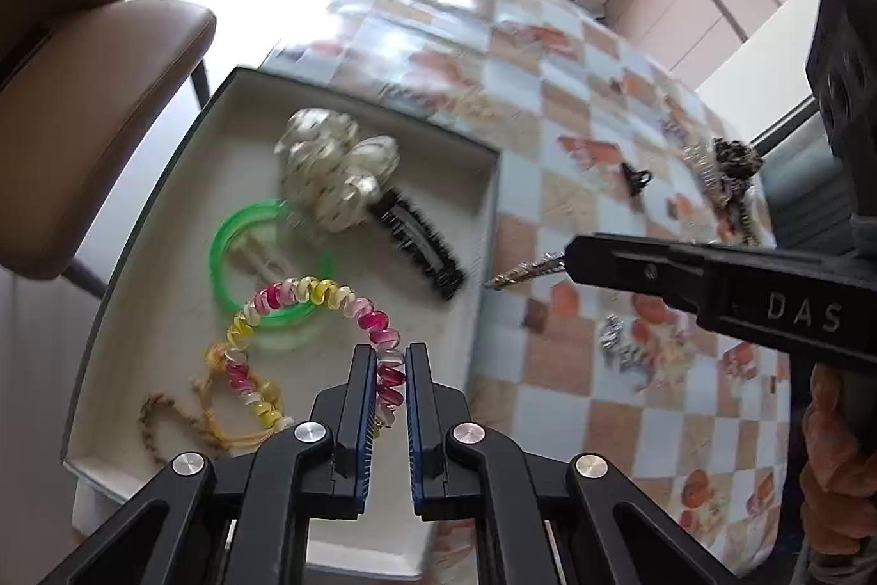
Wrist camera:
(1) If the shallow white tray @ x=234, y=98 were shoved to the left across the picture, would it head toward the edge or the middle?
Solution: the edge
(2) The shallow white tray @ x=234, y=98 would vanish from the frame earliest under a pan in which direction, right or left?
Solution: right
